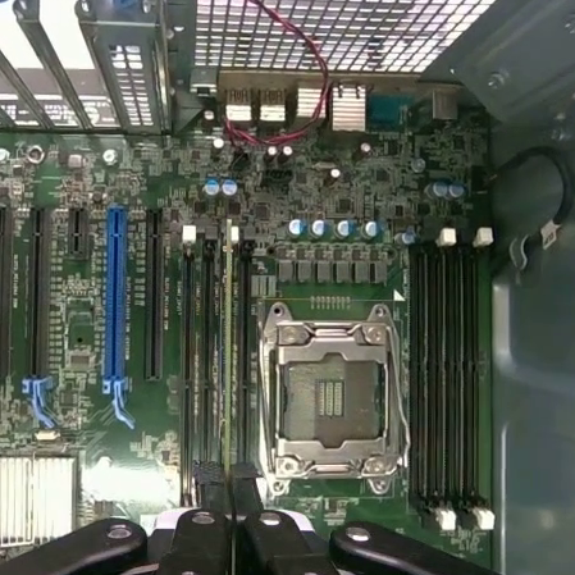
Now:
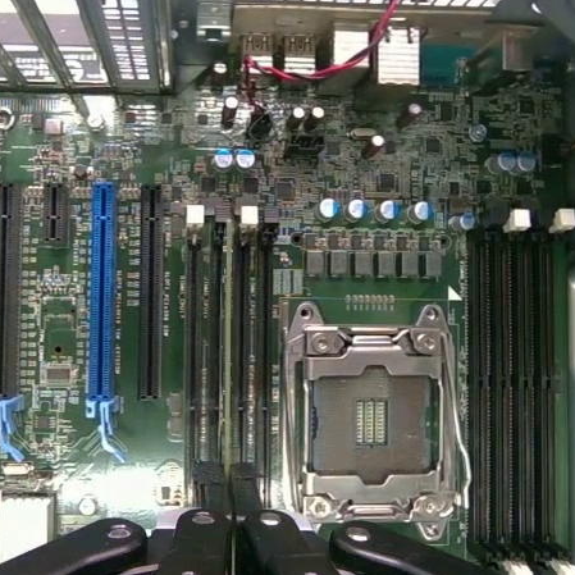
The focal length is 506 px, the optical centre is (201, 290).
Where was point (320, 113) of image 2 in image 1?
[289, 151]
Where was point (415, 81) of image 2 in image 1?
[362, 128]
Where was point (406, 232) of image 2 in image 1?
[360, 246]
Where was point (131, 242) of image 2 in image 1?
[138, 254]
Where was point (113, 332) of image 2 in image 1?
[124, 326]
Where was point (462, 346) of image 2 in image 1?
[405, 337]
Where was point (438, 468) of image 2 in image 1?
[384, 435]
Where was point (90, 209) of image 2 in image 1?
[105, 227]
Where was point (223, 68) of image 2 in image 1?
[211, 115]
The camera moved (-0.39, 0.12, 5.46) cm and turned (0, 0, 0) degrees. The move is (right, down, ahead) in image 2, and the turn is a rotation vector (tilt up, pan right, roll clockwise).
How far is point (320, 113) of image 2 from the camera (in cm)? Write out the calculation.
Same point in image 1: (289, 151)
Lens distortion: small
Corrected for the turn = (289, 151) rotated by (0, 0, 0) degrees = (289, 151)
Disparity in y = 151 - 113 = 38 px
Pixels from centre = 151 - 290 = -139 px
Depth = (focal length * move down - pixels from centre * move ahead) / disparity = (506 * 0.12 - (-139) * 5.46) / 38 = (60.72 - (-758.94)) / 38 = 819.66 / 38 = 21.6 cm
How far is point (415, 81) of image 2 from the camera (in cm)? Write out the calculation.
Same point in image 1: (362, 128)
Lens distortion: small
Corrected for the turn = (362, 128) rotated by (0, 0, 0) degrees = (362, 128)
Disparity in x = 362 - 415 = -53 px
Pixels from centre = 362 - 201 = 161 px
Depth = (focal length * move right - pixels from centre * move ahead) / disparity = (506 * (-0.39) - 161 * 5.46) / (-53) = (-197.34 - 879.06) / (-53) = -1076.4 / (-53) = 20.3 cm
